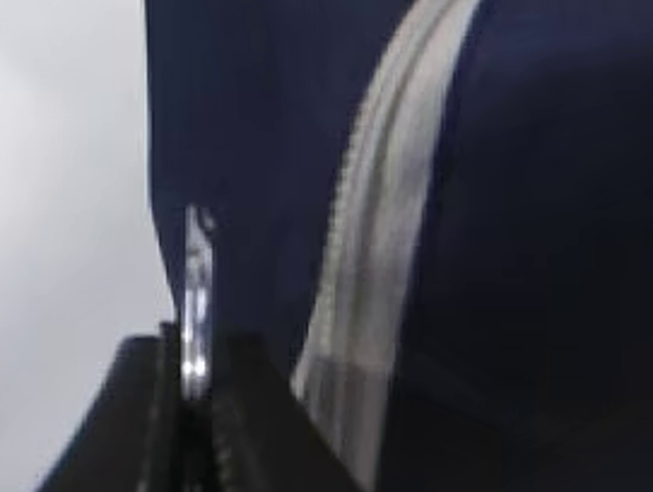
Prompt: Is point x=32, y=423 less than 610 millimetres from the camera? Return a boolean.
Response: true

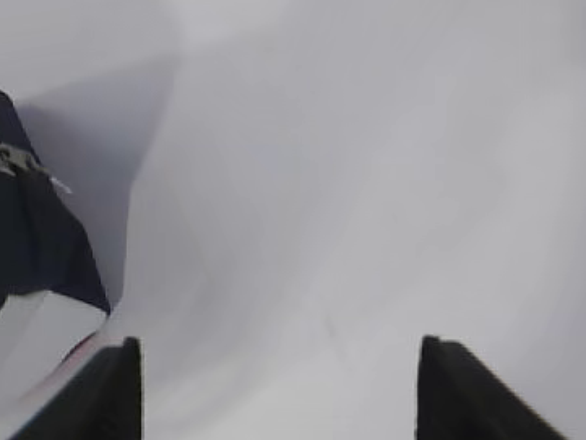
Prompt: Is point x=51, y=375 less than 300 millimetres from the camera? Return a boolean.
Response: false

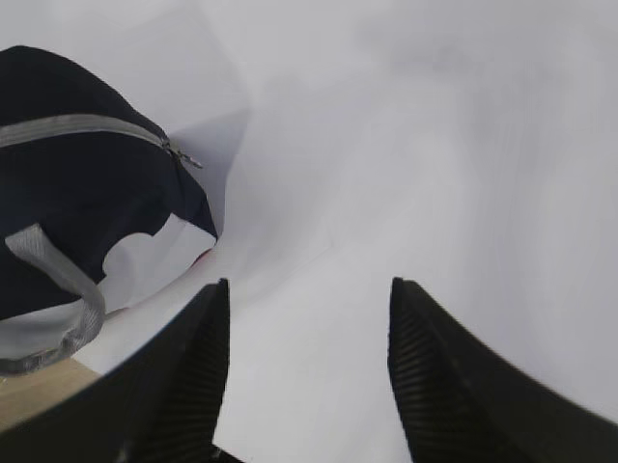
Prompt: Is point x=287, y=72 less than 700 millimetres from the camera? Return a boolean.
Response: true

